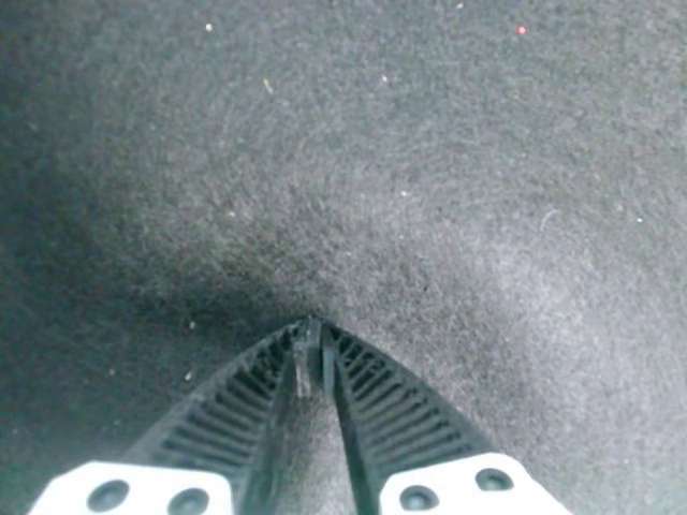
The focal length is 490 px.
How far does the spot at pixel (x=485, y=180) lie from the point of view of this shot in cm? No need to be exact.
about 14 centimeters

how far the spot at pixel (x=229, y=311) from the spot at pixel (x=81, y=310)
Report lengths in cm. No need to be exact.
about 4 centimeters

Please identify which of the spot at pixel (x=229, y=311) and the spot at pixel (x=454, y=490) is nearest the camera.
the spot at pixel (x=454, y=490)

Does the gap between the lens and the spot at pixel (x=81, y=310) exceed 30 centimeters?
no

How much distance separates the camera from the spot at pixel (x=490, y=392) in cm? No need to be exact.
about 15 centimeters

